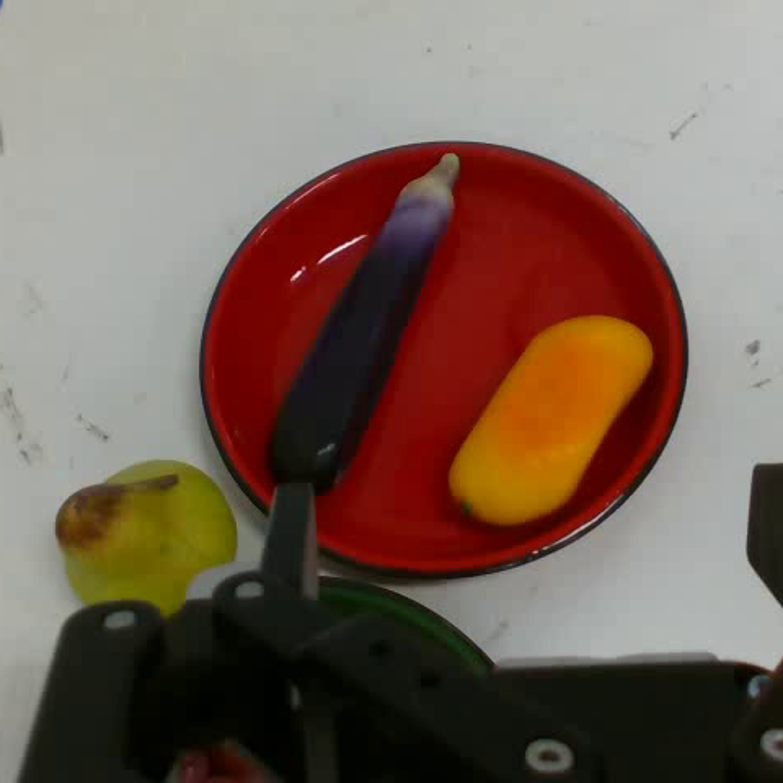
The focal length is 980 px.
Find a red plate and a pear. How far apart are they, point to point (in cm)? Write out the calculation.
Red plate: at (240, 309), depth ≈ 49.5 cm
Pear: at (149, 530), depth ≈ 42.1 cm
Difference in the image plane ≈ 10.5 cm
Depth difference = 49.5 − 42.1 = 7.4 cm
Total distance = √(difference in the image plane² + depth difference²) = √(10.5² + 7.4²) = 12.8 cm
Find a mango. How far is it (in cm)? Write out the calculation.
Pixel: (550, 416)
Edges: (485, 520), (614, 317)
Apparent span = √((614 − 485)² + (520 − 317)²) = 241 px
Actual span ≈ 11.3 cm
Distance from the camera = focal length × actual span ÷ apparent span = 980 × 11.3 ÷ 241 = 46.0 cm
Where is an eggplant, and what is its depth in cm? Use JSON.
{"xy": [359, 336], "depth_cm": 48.4}
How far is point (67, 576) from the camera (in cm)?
48.0
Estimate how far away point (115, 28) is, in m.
0.639
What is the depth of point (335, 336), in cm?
48.6
